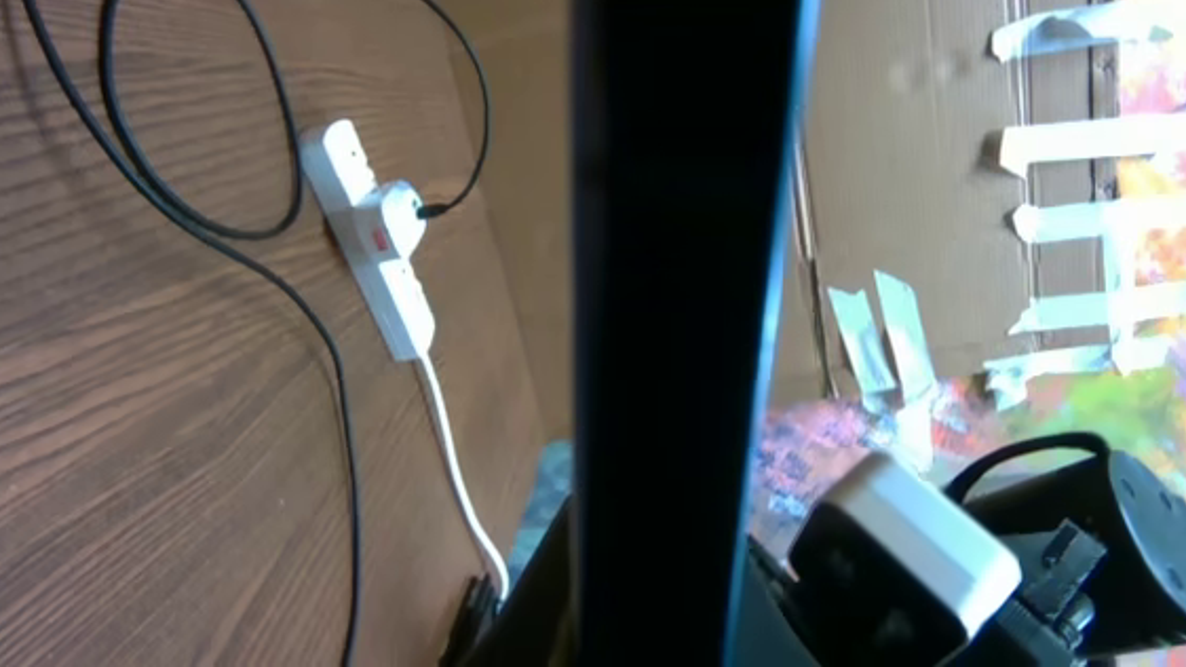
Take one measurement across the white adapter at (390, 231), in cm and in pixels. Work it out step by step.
True size ≈ 6.3 cm
Opposite edges: (345, 253), (419, 218)
Apparent size = sqrt((419 - 345)^2 + (253 - 218)^2) = 82 px
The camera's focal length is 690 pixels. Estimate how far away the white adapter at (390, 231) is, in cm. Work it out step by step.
Depth = focal length * true size / apparent size = 690 * 6.3 / 82 = 53.0 cm
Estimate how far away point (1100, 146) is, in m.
0.93
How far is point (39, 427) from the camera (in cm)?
26.8
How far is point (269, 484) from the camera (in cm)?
39.9
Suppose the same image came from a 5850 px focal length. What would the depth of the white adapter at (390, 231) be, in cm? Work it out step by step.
Depth = focal length * true size / apparent size = 5850 * 6.3 / 82 = 449.5 cm
